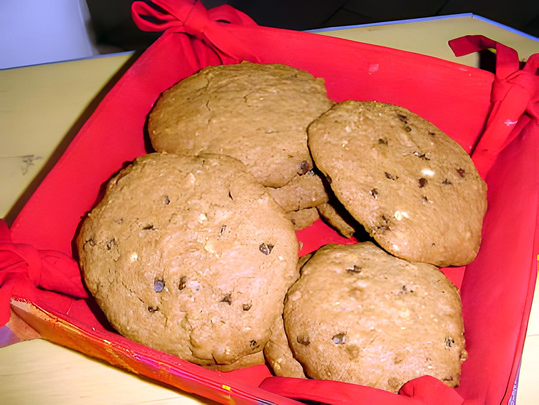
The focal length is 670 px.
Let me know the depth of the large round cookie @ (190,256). ~28.7 cm
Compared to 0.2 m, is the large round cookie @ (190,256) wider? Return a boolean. false
